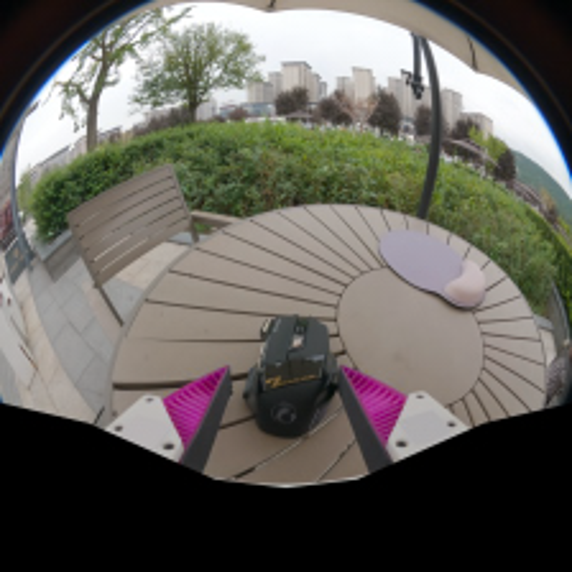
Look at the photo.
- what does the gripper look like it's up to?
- it seems to be lined up to grab the black computer mouse, or to have just let go of it.
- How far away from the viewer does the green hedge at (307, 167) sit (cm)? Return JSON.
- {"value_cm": 163.5}
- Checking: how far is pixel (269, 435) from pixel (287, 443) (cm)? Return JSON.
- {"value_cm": 1.8}
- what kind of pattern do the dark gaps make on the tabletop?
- lines radiating out from a plain round centre
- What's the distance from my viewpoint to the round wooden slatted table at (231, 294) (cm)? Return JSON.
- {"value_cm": 30.3}
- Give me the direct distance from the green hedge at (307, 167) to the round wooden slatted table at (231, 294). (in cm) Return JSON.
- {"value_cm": 166.7}
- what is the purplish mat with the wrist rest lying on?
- on the round slatted table
